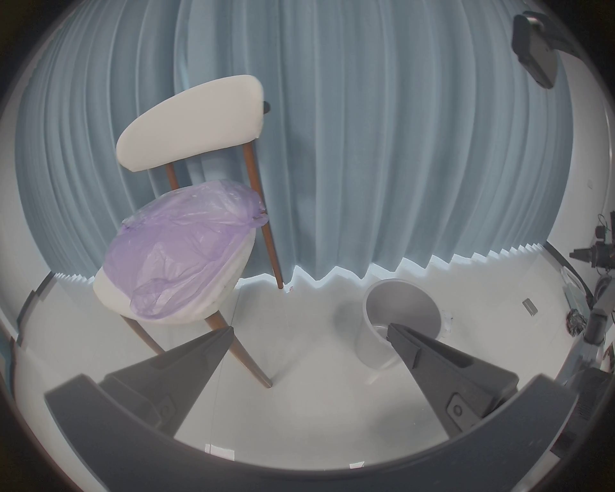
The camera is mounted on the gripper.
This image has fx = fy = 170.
In camera coordinates, the spot at (377, 301) has a depth of 50.9 cm.
In camera coordinates, the spot at (303, 165) has a depth of 51.7 cm.
In camera coordinates, the spot at (157, 206) has a depth of 30.4 cm.
In camera coordinates, the spot at (427, 360) has a depth of 5.3 cm.
In camera coordinates, the spot at (370, 345) has a depth of 38.7 cm.
